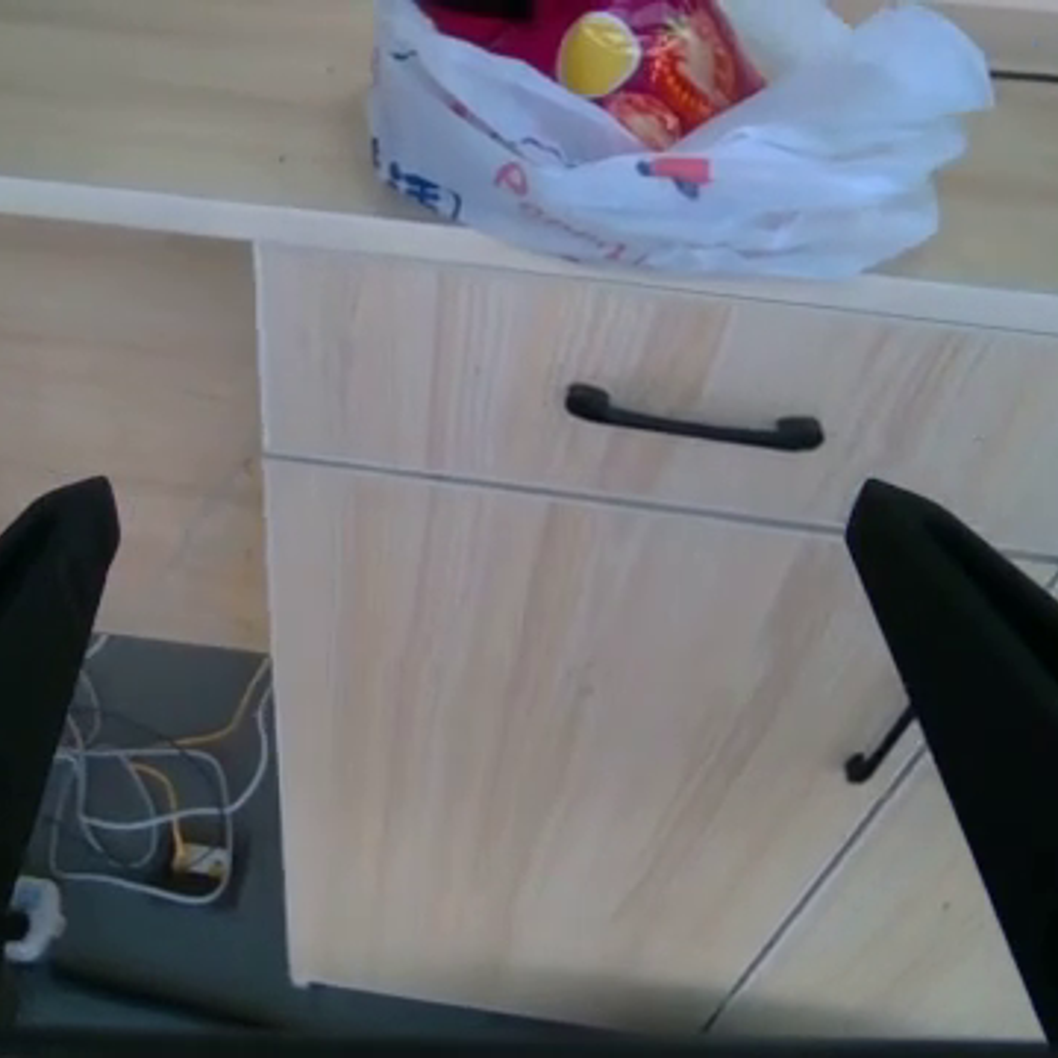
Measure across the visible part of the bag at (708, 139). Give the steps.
Actual span ≈ 25.1 cm
Edge pixels: (374, 139), (965, 139)
Apparent span = 965 - 374 = 591 px
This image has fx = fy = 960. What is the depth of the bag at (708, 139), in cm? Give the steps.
Depth = focal length × actual span / apparent span = 960 × 25.1 / 591 = 40.8 cm
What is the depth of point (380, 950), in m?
0.970
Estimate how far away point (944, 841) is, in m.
0.730
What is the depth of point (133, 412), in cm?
110.7
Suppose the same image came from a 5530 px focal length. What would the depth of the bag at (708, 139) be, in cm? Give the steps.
Depth = focal length × actual span / apparent span = 5530 × 25.1 / 591 = 234.9 cm
